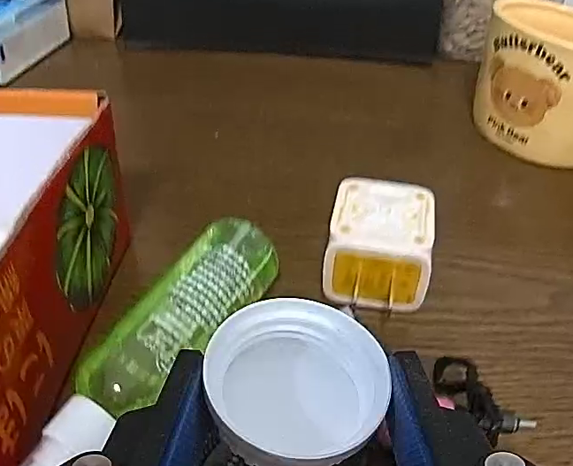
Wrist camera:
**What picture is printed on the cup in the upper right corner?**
It has a brown bear's face printed on it.

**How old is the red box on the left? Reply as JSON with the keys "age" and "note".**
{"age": null, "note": "The photo can't show how old the box is."}

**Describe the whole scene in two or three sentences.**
Several small items sit on a brown wooden surface, including a translucent green bottle lying on its side, a white and yellow plug adapter, and a cream cup at the upper right. A red box with an open top stands at the left edge. A round white object is at the bottom centre, between dark and blue gripper parts.

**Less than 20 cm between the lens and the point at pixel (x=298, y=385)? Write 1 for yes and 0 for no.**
1

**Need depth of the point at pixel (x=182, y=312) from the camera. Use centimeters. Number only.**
17.2

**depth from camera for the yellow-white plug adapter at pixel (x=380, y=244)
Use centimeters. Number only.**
19.3

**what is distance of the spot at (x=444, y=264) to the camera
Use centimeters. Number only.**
22.9

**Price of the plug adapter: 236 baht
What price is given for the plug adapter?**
236 baht

